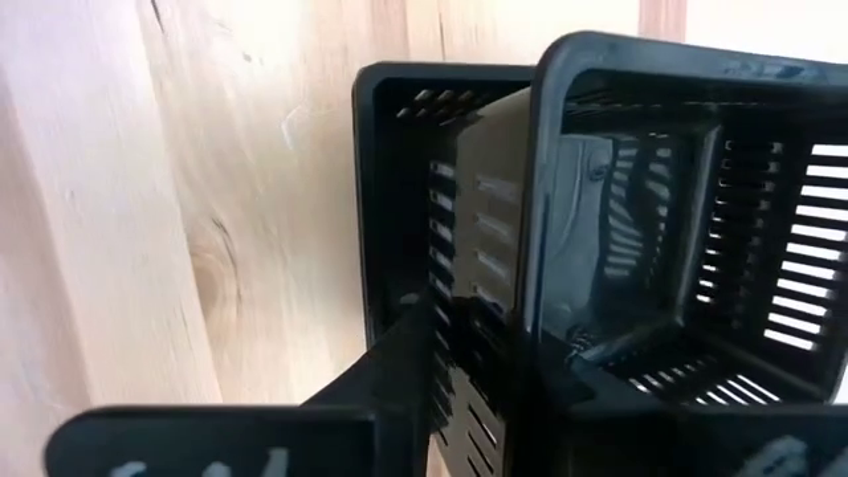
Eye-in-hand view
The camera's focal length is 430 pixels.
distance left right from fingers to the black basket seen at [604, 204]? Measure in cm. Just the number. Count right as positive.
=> +6.8
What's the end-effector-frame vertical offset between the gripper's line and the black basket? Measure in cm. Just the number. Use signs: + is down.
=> -0.6
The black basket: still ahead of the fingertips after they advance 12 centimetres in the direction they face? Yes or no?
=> No
